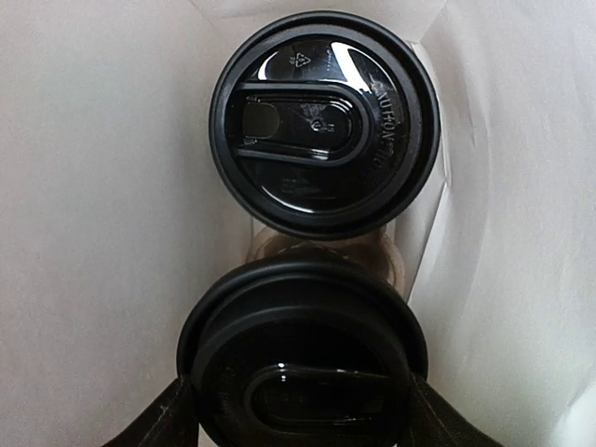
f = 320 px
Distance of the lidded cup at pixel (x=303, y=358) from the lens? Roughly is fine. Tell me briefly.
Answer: The depth of the lidded cup at pixel (x=303, y=358) is 85 mm.
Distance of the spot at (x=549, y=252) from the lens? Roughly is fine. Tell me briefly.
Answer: The depth of the spot at (x=549, y=252) is 149 mm.
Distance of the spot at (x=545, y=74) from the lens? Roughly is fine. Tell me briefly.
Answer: The depth of the spot at (x=545, y=74) is 136 mm.
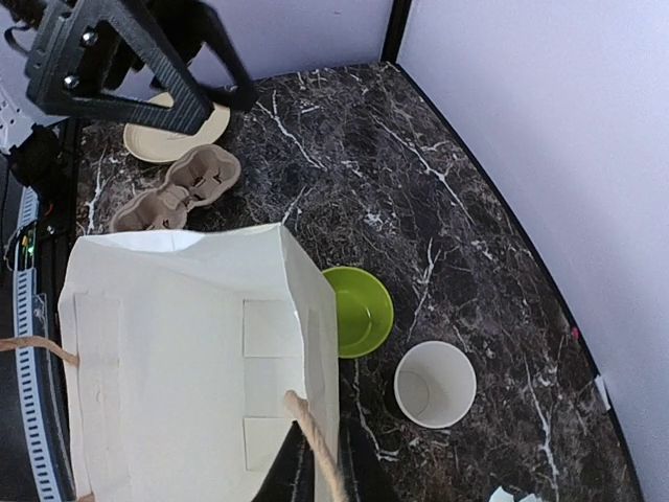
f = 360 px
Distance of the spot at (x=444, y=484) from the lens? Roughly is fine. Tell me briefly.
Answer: The depth of the spot at (x=444, y=484) is 367 mm.
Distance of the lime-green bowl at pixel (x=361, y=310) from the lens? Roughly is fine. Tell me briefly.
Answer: The depth of the lime-green bowl at pixel (x=361, y=310) is 453 mm.
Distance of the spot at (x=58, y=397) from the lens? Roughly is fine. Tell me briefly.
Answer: The depth of the spot at (x=58, y=397) is 362 mm.
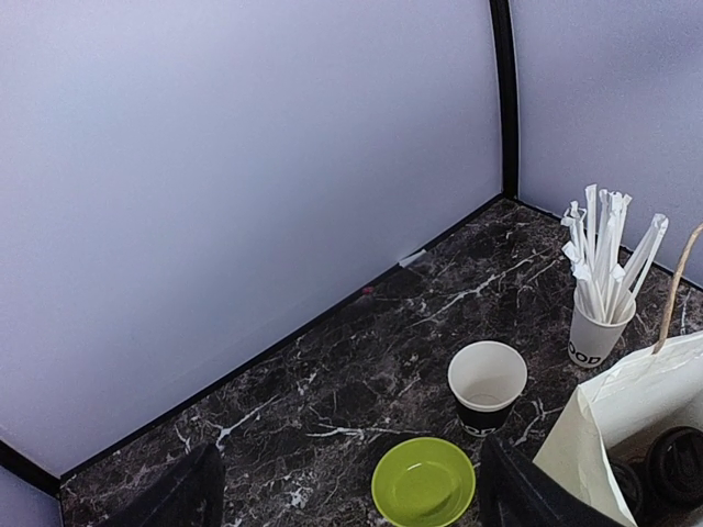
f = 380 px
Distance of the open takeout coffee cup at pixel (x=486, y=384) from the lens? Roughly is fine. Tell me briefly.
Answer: The depth of the open takeout coffee cup at pixel (x=486, y=384) is 414 mm.
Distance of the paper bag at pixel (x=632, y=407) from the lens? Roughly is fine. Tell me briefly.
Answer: The depth of the paper bag at pixel (x=632, y=407) is 233 mm.
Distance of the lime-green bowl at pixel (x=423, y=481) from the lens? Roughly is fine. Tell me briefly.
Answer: The depth of the lime-green bowl at pixel (x=423, y=481) is 389 mm.
